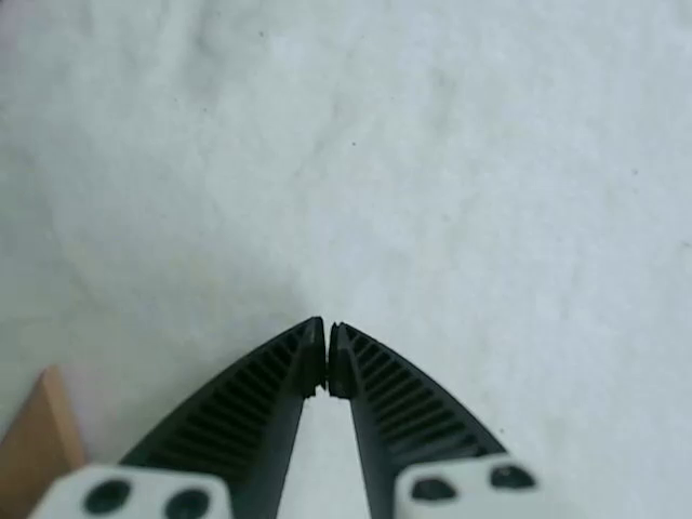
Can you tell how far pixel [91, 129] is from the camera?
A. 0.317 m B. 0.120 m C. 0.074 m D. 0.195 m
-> B
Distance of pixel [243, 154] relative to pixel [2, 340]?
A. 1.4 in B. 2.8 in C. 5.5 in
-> B
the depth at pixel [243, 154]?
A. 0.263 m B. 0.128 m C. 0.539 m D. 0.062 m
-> B
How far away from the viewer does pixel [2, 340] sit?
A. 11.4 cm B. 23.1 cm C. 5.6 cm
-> A
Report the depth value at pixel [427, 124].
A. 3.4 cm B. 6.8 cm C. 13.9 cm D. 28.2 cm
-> C
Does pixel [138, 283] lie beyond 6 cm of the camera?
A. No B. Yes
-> B
